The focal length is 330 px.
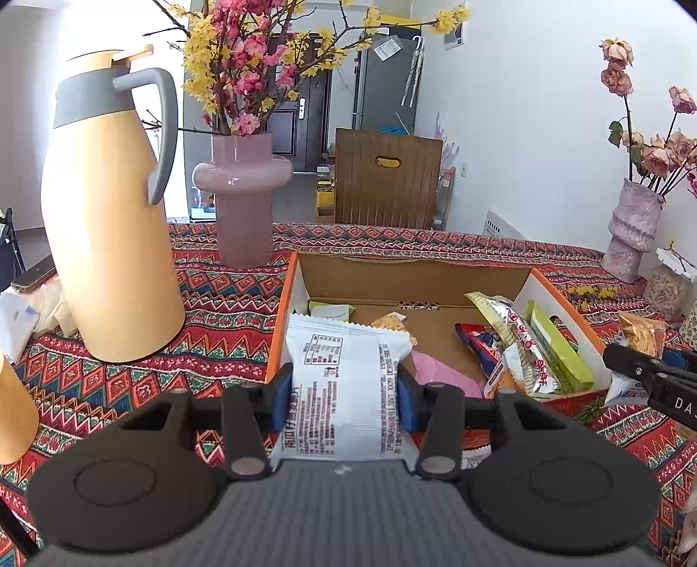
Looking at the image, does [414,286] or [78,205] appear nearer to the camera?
[78,205]

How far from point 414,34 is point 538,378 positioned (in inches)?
126.04

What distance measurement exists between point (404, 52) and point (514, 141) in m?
1.831

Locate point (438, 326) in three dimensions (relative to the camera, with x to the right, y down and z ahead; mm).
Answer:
(114, 43, 385)

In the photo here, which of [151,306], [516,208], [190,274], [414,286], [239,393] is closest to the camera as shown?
[239,393]

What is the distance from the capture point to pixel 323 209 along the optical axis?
7.633 ft

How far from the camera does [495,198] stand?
1449 mm

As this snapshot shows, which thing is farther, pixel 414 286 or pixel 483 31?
pixel 483 31

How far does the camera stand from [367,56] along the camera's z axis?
7.723 feet

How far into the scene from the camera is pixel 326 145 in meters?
4.102

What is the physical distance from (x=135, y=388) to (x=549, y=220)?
133.0 centimetres

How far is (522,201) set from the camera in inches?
48.70

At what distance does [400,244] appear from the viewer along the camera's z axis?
1.980 feet

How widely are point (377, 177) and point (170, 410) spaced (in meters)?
1.150

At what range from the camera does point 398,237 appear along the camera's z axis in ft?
2.050

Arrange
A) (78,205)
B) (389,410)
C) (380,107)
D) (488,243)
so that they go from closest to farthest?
1. (389,410)
2. (78,205)
3. (488,243)
4. (380,107)

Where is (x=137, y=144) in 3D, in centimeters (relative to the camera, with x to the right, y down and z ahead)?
(-18.4, -13.0, 22.5)

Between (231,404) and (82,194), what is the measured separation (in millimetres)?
247

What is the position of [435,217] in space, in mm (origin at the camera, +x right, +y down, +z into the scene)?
(615, -495, 2094)

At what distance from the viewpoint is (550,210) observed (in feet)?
3.431

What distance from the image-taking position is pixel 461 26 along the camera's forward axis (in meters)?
1.507

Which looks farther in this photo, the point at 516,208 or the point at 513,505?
the point at 516,208

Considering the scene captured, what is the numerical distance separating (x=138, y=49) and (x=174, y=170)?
262.5 cm
